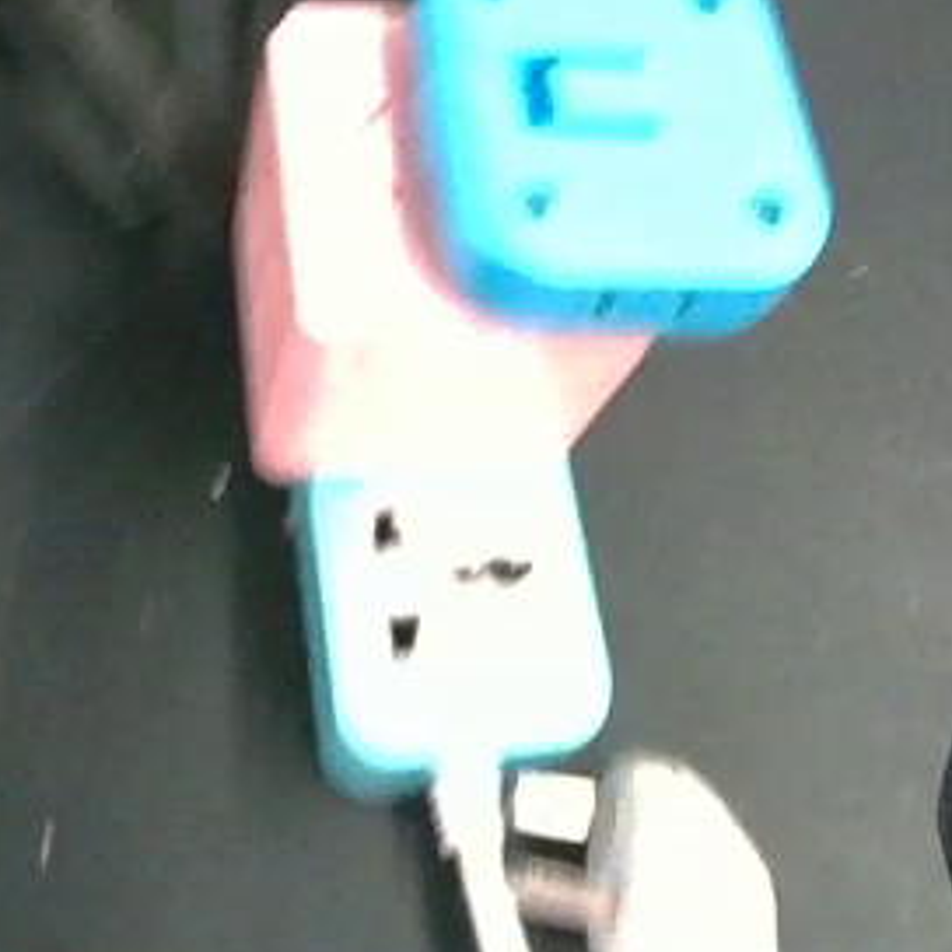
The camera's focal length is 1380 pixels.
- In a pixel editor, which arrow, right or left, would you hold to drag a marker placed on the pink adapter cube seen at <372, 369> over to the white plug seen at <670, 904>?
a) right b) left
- a
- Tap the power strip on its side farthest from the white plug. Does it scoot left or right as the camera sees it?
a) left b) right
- b
